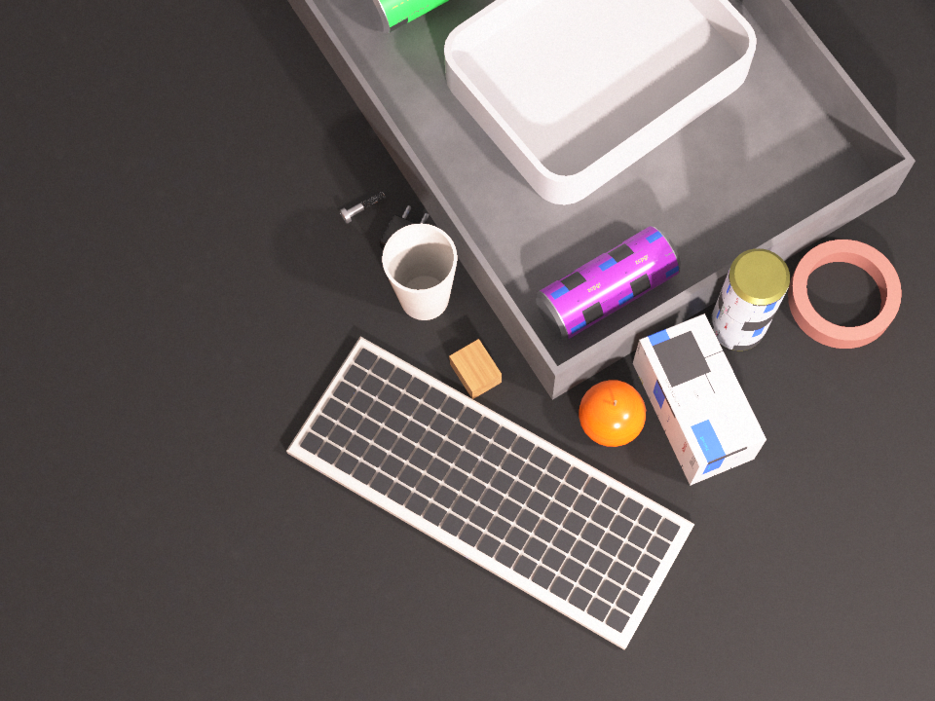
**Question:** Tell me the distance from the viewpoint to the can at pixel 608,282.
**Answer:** The depth is 4.7 feet.

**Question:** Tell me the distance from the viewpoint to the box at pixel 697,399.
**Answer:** The depth is 4.5 feet.

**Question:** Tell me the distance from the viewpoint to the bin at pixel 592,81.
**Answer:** The depth is 5.1 feet.

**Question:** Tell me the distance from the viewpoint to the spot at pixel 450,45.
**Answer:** The depth is 5.0 feet.

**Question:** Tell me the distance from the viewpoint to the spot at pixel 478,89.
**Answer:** The depth is 5.1 feet.

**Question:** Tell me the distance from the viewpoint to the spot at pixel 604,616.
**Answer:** The depth is 4.5 feet.

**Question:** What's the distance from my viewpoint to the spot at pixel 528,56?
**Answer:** Roughly 5.1 feet.

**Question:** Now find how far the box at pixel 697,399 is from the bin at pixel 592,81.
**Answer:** Approximately 1.2 feet.

